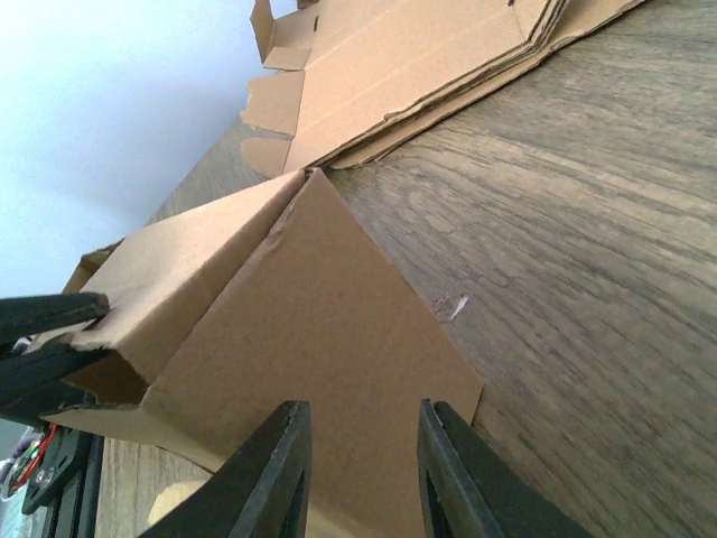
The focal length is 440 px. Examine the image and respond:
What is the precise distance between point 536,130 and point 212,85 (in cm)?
52.8

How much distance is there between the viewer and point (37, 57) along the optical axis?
521mm

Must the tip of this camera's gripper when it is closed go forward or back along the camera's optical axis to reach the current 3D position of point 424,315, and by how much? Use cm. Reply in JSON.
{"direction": "forward", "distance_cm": 3.9}

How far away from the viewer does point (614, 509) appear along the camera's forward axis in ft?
0.374

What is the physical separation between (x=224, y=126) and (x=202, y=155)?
2.15 inches

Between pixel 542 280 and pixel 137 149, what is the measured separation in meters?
0.608

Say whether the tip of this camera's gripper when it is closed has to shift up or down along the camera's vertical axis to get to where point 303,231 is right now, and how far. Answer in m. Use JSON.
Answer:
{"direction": "up", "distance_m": 0.043}

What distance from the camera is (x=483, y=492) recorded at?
5.8cm

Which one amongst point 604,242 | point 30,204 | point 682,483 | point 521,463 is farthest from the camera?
point 30,204

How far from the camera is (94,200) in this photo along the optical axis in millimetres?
618

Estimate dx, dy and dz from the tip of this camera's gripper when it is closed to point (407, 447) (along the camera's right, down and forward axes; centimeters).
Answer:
(1.3, 1.7, 2.9)

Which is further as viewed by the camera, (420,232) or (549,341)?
(420,232)

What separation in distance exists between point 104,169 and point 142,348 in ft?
2.073

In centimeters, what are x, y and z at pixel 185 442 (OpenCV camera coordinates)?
(-3.4, 3.5, 8.8)

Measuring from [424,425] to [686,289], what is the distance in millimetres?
99

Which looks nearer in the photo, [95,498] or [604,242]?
[604,242]

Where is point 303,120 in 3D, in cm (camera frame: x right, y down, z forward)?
(-4.3, -11.9, 34.9)

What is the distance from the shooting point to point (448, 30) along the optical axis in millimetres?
283

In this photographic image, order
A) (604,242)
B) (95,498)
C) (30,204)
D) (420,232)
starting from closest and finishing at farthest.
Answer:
(604,242)
(420,232)
(95,498)
(30,204)

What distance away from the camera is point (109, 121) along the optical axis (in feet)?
1.902

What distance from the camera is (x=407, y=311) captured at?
12.9 cm

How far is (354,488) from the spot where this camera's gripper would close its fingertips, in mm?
25

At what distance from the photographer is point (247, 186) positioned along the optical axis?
420mm

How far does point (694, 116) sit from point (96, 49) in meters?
0.626

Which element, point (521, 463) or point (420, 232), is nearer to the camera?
point (521, 463)

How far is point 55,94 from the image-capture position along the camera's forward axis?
1.786ft

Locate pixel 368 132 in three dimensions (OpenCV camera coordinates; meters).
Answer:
(0.007, -0.086, 0.277)
